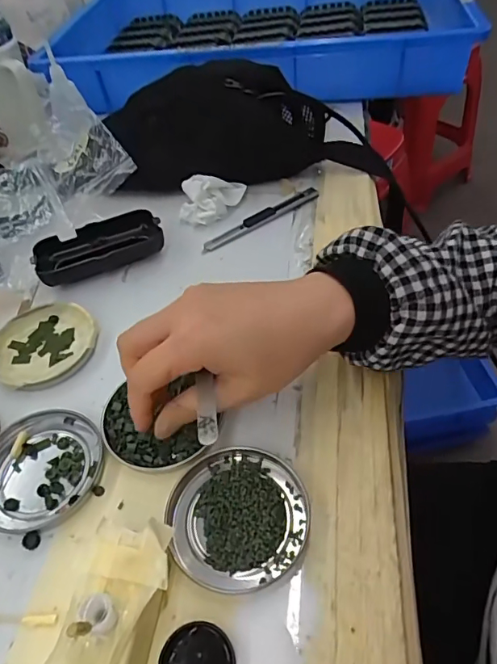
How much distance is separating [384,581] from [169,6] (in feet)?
3.050

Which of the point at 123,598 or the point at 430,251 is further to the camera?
the point at 430,251

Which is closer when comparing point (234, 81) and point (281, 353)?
point (281, 353)

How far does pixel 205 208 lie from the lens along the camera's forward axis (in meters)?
0.458

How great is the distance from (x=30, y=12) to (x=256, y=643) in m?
0.992

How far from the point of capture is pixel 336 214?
0.450m

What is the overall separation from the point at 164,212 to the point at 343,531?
1.116 feet

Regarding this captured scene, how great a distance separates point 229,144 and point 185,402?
291 mm

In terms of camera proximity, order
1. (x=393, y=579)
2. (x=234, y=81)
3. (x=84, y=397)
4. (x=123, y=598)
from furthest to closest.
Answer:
(x=234, y=81)
(x=84, y=397)
(x=393, y=579)
(x=123, y=598)

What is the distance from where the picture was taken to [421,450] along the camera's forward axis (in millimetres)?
1074

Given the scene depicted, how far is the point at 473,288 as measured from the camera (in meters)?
0.307

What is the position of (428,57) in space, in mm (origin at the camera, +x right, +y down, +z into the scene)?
(206, -313, 548)

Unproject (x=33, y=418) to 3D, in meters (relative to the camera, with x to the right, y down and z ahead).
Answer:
(-0.145, 0.058, 0.324)

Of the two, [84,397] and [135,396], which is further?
[84,397]

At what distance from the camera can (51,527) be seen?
0.926ft

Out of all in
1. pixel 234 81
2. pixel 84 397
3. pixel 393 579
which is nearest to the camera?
pixel 393 579

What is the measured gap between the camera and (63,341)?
1.237 ft

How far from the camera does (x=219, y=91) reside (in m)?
0.444

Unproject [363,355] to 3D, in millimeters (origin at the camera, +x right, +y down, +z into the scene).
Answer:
(73, 15, 303)

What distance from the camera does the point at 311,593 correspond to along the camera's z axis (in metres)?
0.247

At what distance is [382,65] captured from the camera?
55.3cm

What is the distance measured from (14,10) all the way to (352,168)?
2.295 ft

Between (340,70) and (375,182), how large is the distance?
0.569ft
